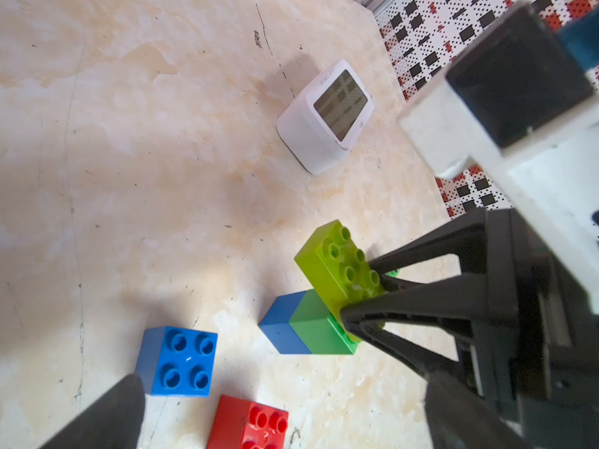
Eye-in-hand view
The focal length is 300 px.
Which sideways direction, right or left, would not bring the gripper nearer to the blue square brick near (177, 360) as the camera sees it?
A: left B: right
B: right
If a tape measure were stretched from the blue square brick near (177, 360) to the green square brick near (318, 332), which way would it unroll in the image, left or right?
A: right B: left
A: right
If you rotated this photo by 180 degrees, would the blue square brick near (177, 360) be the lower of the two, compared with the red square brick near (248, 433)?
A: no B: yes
B: yes
